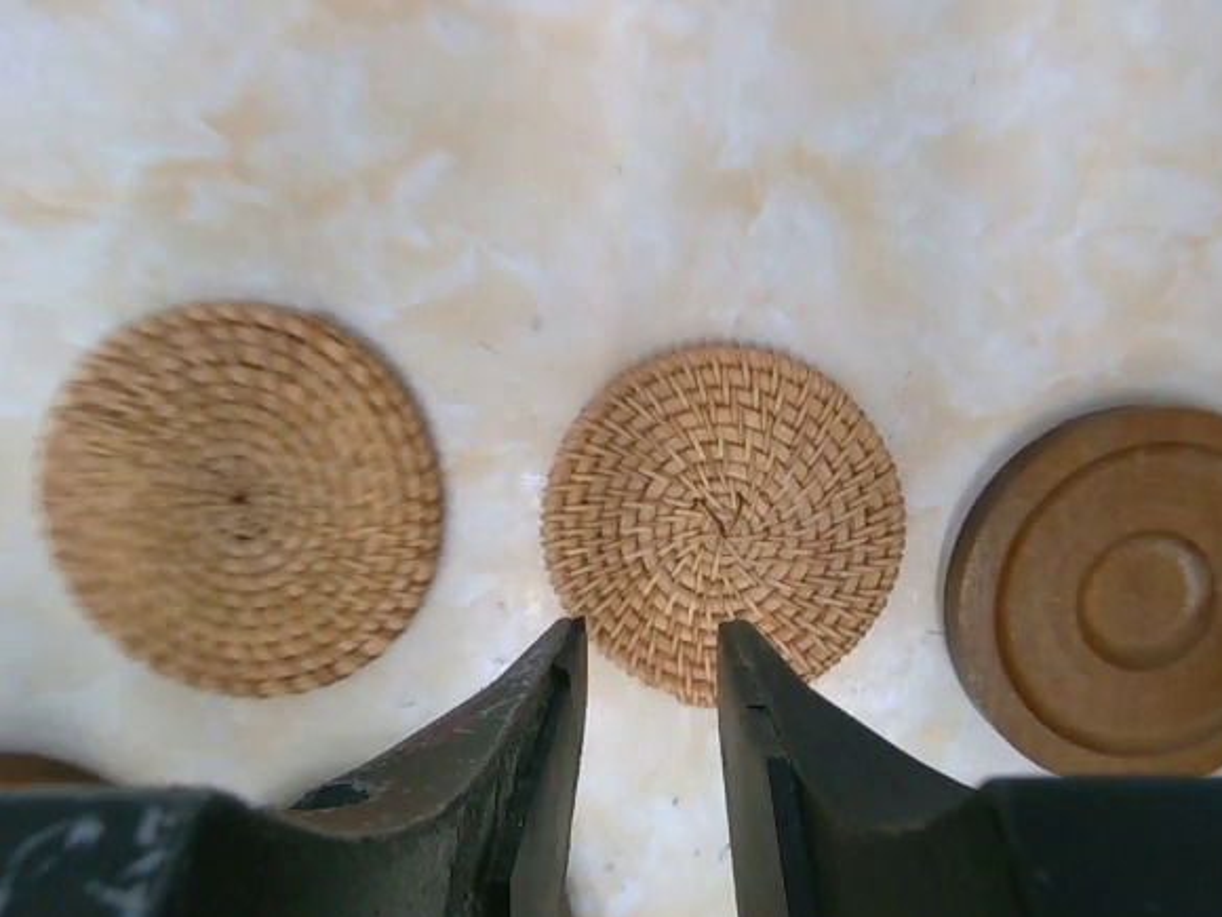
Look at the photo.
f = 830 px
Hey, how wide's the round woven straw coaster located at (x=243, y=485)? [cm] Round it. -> around 11cm
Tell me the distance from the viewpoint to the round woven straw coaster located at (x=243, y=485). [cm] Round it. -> around 22cm
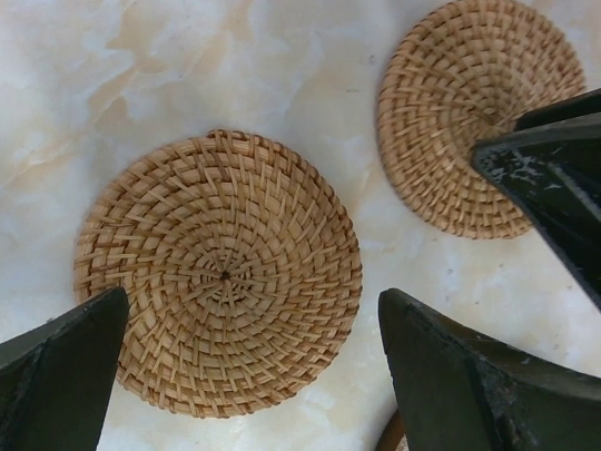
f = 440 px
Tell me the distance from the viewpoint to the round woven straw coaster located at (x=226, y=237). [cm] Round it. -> around 16cm
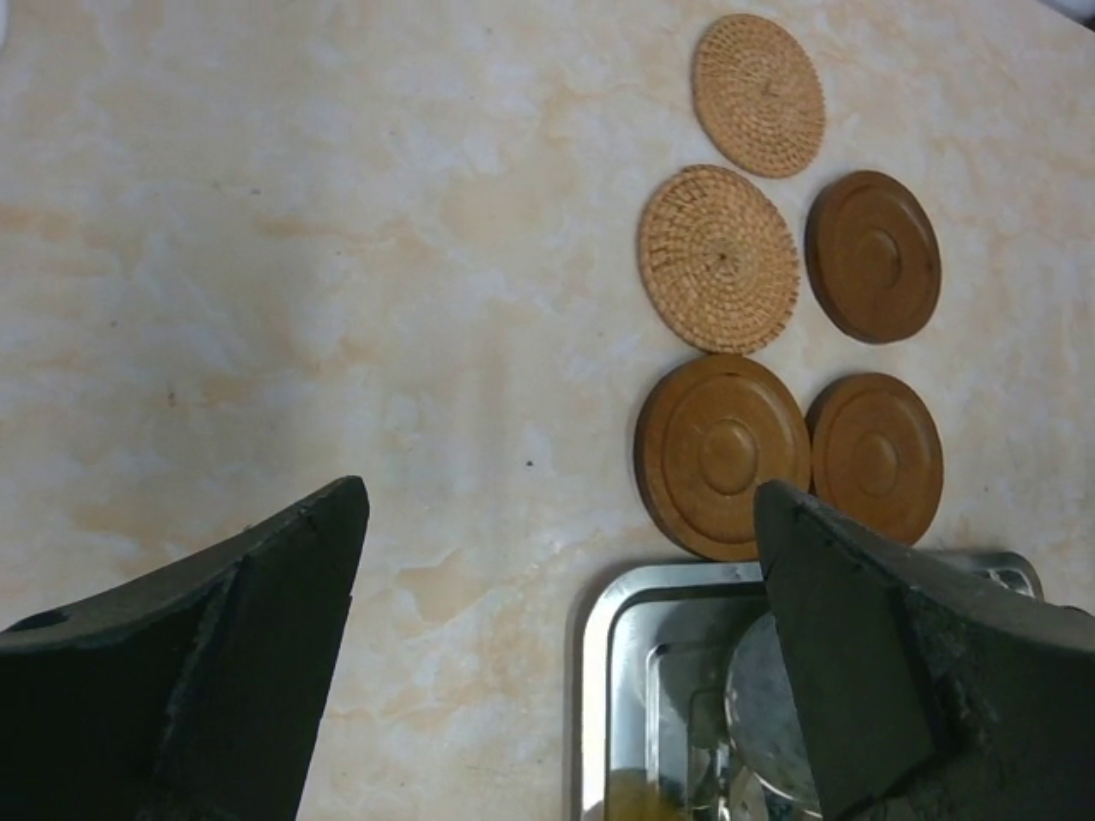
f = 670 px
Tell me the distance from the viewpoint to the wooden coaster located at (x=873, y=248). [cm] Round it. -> around 42cm
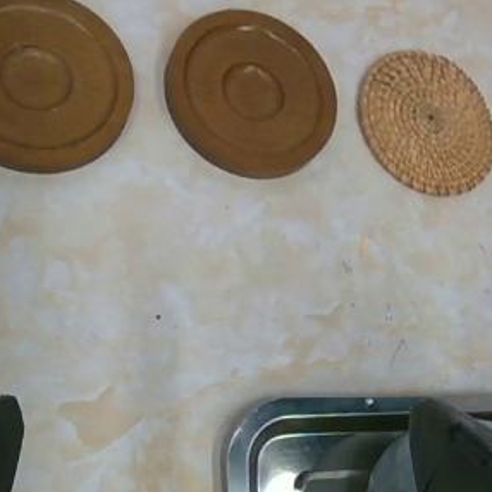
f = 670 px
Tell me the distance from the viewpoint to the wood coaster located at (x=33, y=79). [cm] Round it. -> around 37cm
